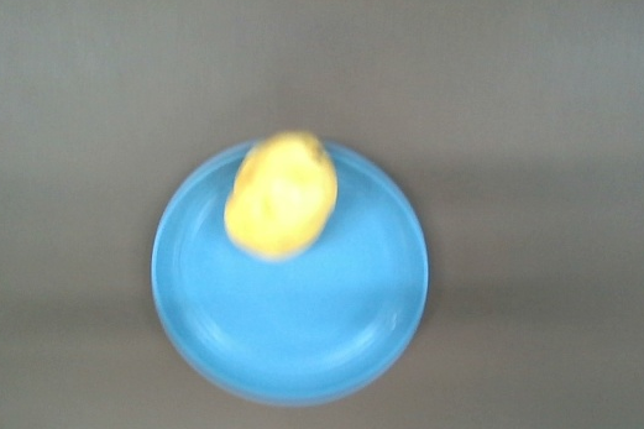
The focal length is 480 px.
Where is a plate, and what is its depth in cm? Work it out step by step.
Location: (302, 329)
Edge pixels: (152, 273), (427, 273)
Size in pixels = 427 − 152 = 275 px
True size ≈ 19.9 cm
Distance = focal length × true size ÷ size in pixels = 480 × 19.9 ÷ 275 = 34.7 cm
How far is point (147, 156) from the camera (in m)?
0.34
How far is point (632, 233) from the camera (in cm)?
35.8
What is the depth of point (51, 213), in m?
0.35
